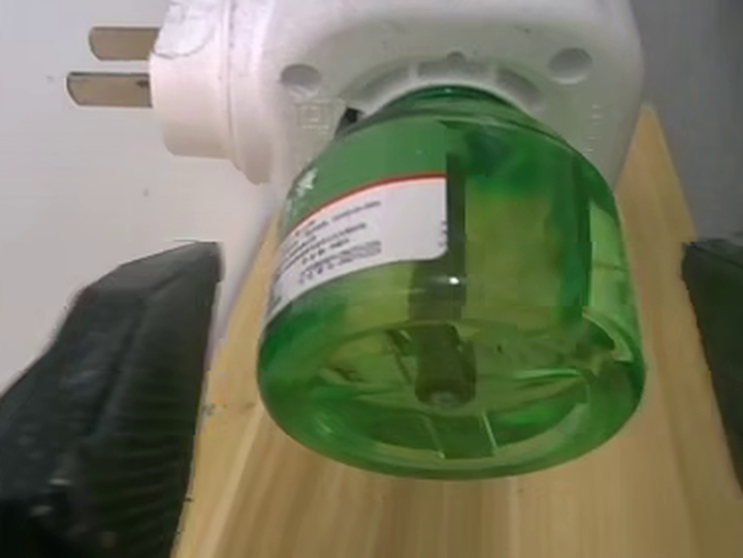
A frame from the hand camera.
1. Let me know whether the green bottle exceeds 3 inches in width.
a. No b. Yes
a
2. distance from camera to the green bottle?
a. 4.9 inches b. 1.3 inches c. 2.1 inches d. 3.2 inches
d
